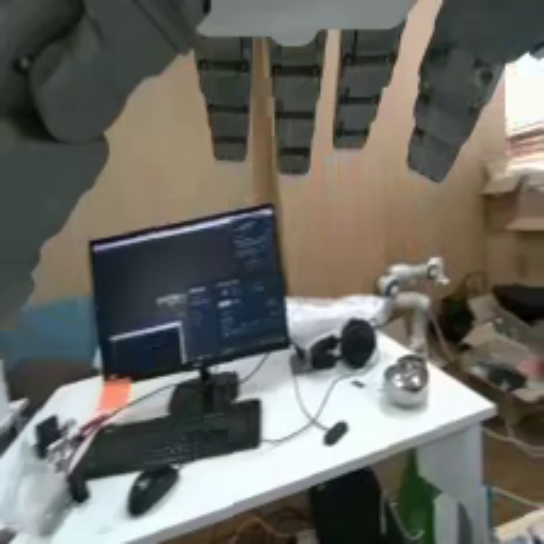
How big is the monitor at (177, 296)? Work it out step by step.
Physical size ~ 53.7 cm
Opposite edges: (96, 310), (283, 279)
Size in the image = sqrt((283 - 96)**2 + (310 - 279)**2) = 190 px
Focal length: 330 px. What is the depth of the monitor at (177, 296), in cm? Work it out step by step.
Distance from the camera = focal length * physical size / size in the image = 330 * 53.7 / 190 = 93.3 cm
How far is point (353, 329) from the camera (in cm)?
100.5
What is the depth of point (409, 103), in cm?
286.8
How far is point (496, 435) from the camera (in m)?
1.897
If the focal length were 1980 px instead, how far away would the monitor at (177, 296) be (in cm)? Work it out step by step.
Distance from the camera = focal length * physical size / size in the image = 1980 * 53.7 / 190 = 559.6 cm
